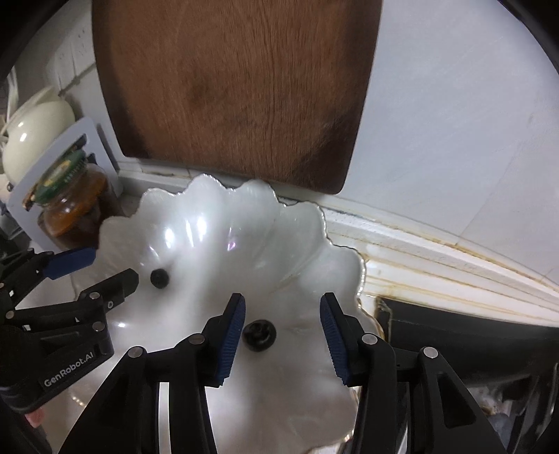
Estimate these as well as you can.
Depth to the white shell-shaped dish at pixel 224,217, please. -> 22.3 centimeters
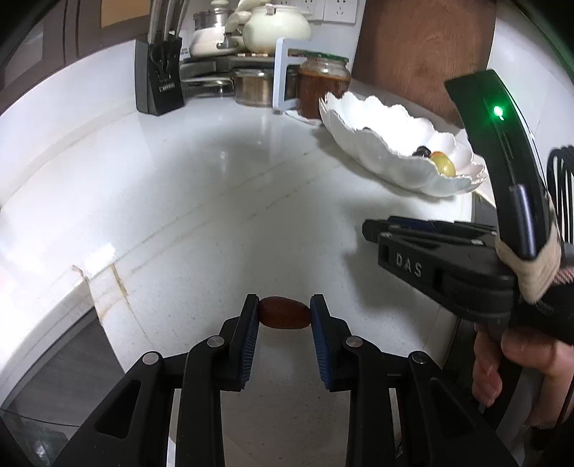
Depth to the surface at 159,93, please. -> 36.9 centimeters
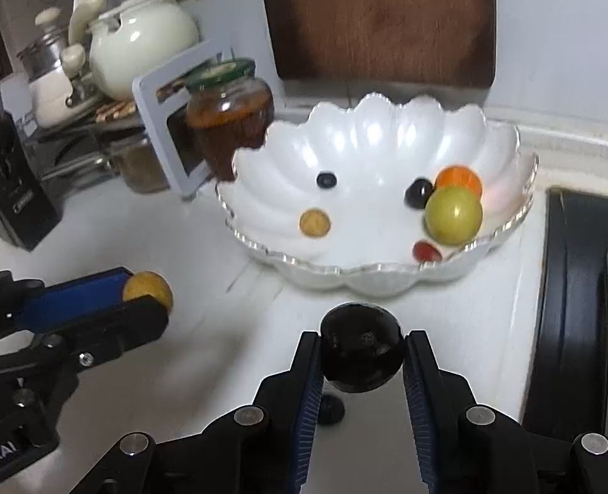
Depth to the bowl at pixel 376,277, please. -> 23.8 centimeters
